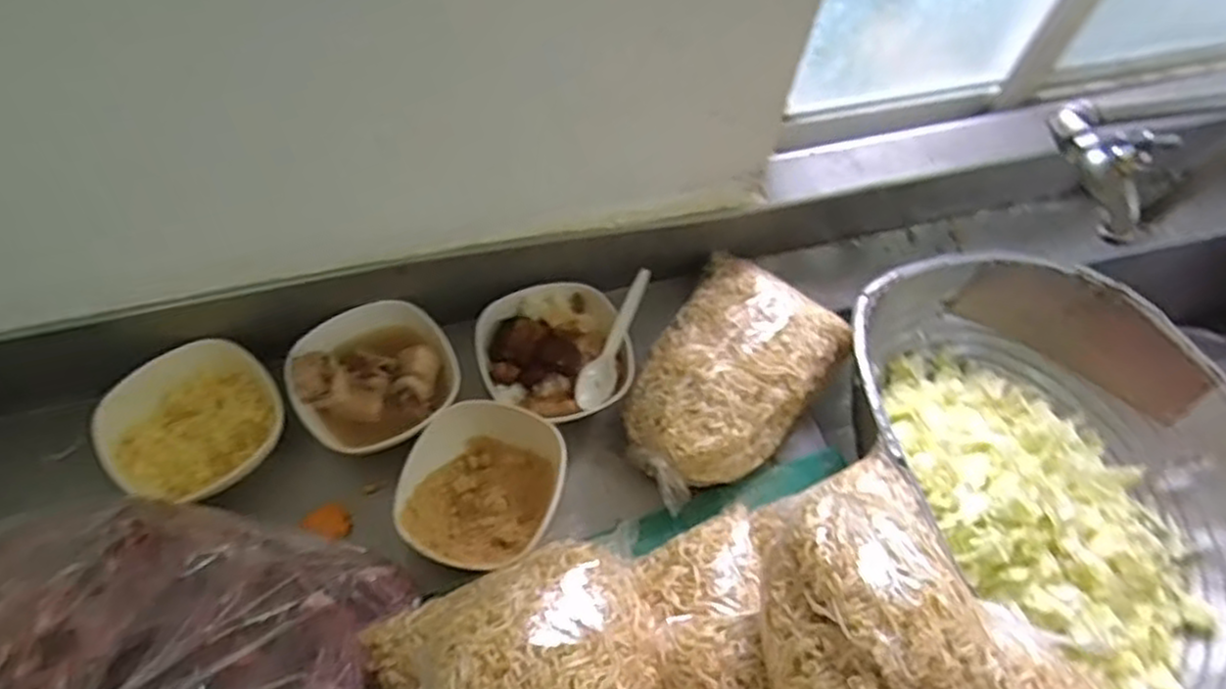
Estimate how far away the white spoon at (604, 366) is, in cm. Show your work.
Opposite edges: (651, 272), (582, 410)
Actual size parallel to the image plane ≈ 14.2 cm
Apparent size = √((651 − 582)² + (410 − 272)²) = 154 px
Focal length ≈ 740 px
Distance from the camera = focal length × actual size ÷ apparent size = 740 × 14.2 ÷ 154 = 68.2 cm
